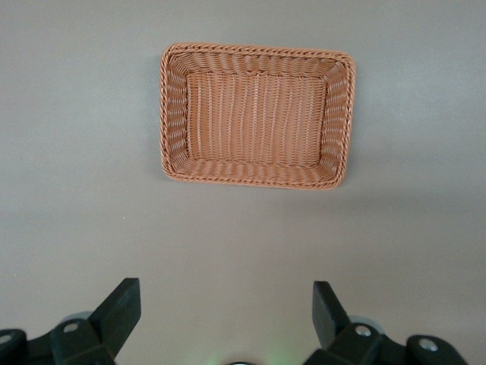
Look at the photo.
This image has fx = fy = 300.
- Can the hand, opened 0.2 m, get around the brown basket?
- No
- the depth at the brown basket?
- 0.587 m
